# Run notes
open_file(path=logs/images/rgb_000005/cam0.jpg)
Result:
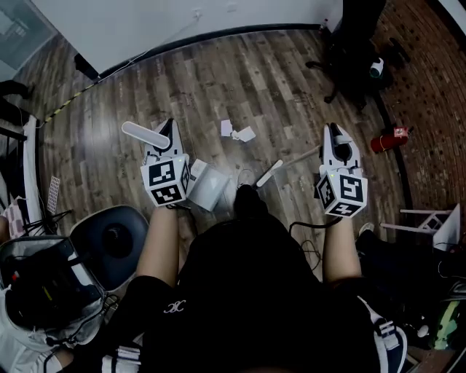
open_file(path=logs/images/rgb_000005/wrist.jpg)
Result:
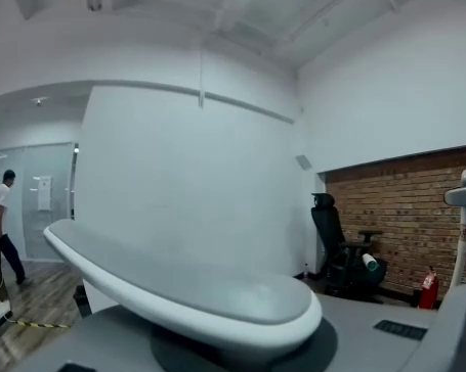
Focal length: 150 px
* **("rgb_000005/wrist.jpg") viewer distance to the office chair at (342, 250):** 3.4 feet
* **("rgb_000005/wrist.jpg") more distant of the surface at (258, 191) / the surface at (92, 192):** the surface at (258, 191)
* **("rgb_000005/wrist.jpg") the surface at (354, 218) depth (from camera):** 4.7 feet
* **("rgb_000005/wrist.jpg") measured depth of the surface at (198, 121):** 4.5 feet
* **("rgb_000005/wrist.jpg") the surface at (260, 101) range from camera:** 5.6 feet
